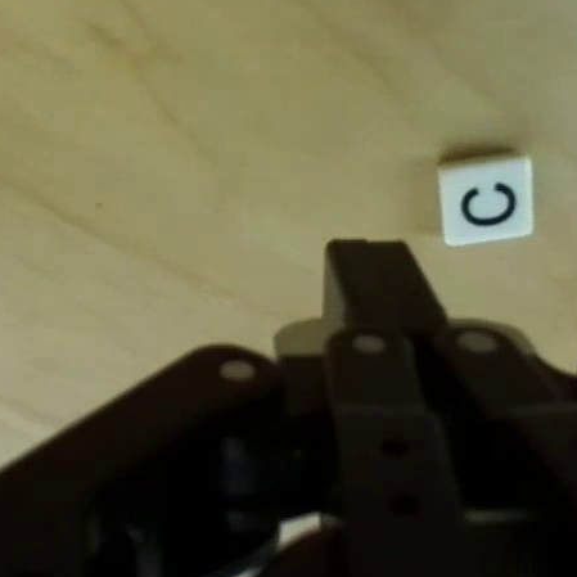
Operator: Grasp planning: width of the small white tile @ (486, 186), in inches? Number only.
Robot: 0.8
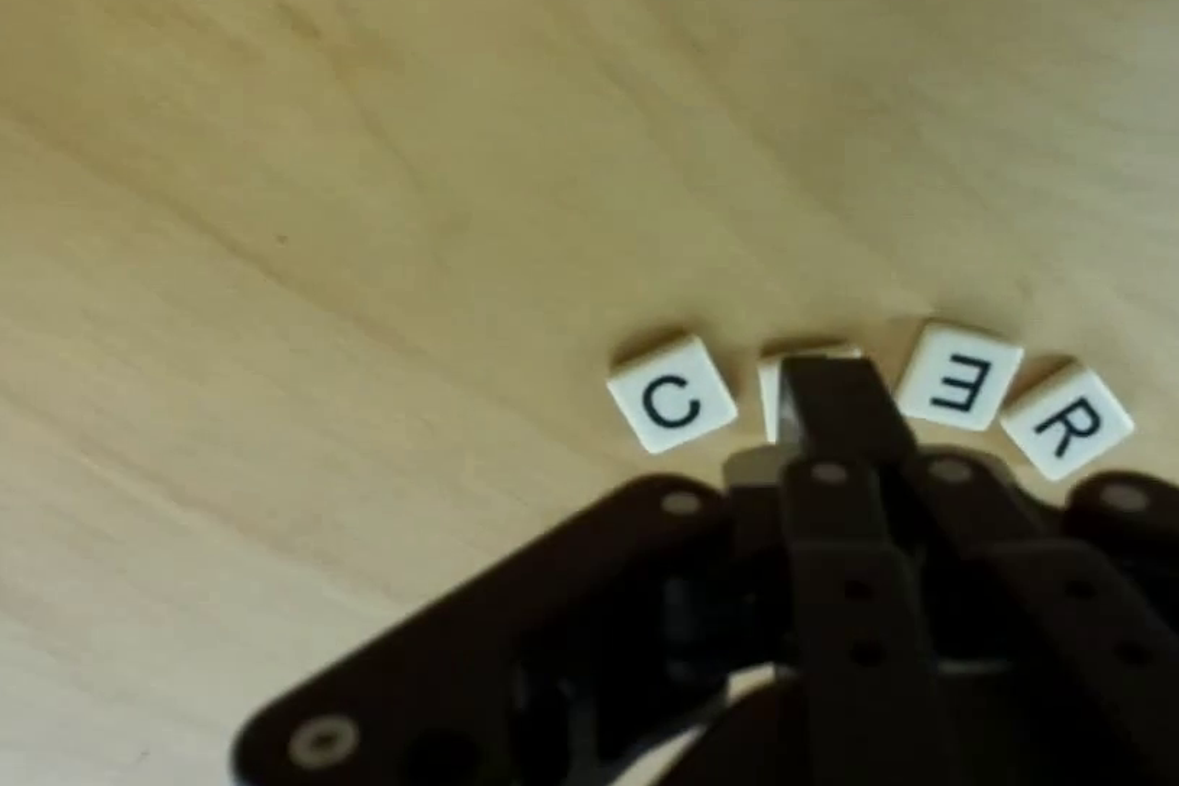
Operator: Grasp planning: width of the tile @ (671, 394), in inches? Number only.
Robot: 0.7
